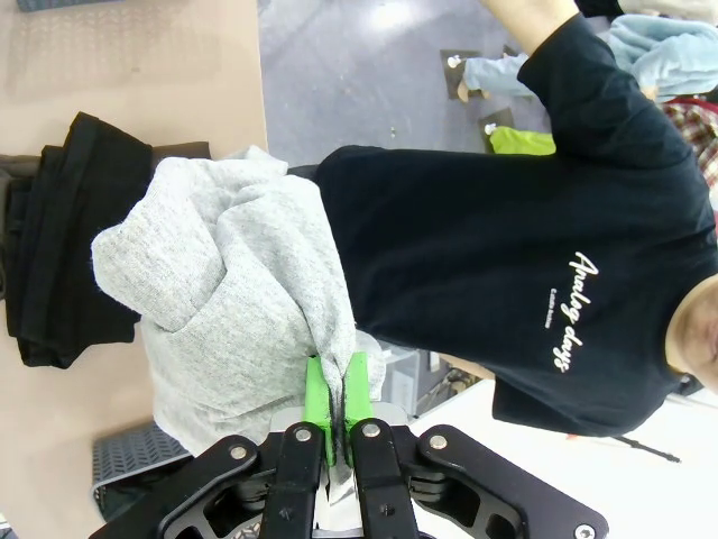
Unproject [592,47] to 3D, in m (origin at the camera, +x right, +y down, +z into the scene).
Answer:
(0.230, -0.225, 0.308)

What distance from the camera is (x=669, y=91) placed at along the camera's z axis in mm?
1113

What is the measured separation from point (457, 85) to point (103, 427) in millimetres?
2192

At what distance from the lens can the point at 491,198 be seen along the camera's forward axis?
1.491 feet

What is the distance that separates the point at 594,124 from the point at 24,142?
2.185 ft

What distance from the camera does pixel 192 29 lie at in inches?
18.85

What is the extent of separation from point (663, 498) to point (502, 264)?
2119 mm

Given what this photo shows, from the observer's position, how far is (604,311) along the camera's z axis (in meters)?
0.373

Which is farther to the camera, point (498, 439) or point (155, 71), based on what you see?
point (498, 439)

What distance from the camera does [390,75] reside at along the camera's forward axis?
1769mm

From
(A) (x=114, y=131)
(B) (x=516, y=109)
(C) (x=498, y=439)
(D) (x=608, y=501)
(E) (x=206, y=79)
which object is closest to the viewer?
(A) (x=114, y=131)

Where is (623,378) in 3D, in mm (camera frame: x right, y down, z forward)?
(294, 113, 378)

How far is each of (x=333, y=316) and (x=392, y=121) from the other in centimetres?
183.7

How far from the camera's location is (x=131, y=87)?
45.0 cm

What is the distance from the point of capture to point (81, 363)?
466mm

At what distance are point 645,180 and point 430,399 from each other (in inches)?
80.57

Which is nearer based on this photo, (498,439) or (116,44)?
(116,44)

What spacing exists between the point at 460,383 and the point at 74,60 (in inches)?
94.37

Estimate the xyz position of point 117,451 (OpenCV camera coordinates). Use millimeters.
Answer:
(-333, 240, 457)

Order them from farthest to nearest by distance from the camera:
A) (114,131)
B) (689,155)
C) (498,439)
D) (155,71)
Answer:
(498,439)
(155,71)
(114,131)
(689,155)

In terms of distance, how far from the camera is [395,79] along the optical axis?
1783 millimetres

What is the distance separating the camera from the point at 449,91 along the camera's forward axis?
78.81 inches

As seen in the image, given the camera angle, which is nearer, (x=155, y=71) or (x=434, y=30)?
(x=155, y=71)
